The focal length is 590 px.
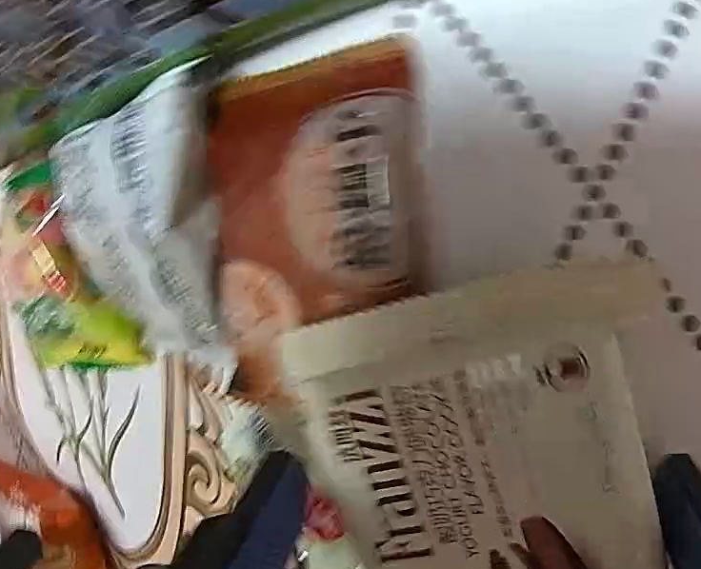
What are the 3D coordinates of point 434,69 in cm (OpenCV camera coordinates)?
(1.8, -5.1, 13.3)

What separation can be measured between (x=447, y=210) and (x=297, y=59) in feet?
0.205

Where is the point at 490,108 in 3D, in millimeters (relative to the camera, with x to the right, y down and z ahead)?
(30, -40, 127)

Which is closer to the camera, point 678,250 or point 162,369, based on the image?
point 678,250

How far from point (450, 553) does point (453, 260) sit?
0.068 metres

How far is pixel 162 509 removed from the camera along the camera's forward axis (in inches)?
9.05

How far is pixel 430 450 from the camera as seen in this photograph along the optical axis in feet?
0.287

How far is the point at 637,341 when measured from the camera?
0.112m

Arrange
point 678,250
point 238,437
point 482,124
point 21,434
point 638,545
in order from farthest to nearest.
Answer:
point 21,434 > point 238,437 > point 482,124 > point 678,250 > point 638,545

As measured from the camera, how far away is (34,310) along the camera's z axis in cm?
26.1

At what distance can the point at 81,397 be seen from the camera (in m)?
0.250

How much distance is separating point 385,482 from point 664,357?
2.53 inches

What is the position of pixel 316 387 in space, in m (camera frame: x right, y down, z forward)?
(-0.006, 0.016, 0.094)

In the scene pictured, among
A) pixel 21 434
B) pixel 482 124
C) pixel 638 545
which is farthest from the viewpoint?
pixel 21 434

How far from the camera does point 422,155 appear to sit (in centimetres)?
13.6

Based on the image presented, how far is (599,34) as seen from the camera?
0.369 ft

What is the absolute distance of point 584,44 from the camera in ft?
0.375

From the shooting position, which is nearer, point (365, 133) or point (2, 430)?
point (365, 133)

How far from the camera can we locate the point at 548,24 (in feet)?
0.389

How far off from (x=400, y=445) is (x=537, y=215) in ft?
0.202

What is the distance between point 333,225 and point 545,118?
5.9 centimetres

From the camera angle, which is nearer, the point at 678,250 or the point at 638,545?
the point at 638,545

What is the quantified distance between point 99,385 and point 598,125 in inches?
8.65
